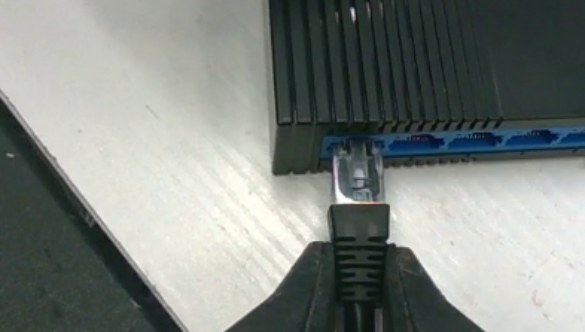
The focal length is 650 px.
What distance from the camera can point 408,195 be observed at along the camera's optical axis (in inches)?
6.33

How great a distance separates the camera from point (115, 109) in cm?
16.8

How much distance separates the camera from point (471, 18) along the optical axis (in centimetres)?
15.1

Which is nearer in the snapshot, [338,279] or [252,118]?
[338,279]

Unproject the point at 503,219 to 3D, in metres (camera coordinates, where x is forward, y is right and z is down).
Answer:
(0.159, 0.054, 0.014)

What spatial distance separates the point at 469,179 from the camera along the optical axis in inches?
6.41

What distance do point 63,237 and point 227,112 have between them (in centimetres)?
4.9

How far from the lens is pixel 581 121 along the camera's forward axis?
14.4cm

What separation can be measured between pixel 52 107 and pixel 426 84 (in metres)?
0.092

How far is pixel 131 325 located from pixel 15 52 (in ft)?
0.252

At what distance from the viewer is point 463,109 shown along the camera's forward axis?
14.1 centimetres

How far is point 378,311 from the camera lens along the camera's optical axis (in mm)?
142

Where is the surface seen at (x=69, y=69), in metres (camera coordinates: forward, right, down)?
(0.172, -0.056, -0.024)

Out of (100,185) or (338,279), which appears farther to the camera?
(100,185)

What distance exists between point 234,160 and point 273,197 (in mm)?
14

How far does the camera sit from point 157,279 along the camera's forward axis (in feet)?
0.499

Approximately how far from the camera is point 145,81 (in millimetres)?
171

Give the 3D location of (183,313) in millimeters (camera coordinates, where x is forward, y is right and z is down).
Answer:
(149, -24, 33)

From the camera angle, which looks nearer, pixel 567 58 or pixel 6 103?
pixel 567 58

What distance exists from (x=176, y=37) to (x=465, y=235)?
0.091m
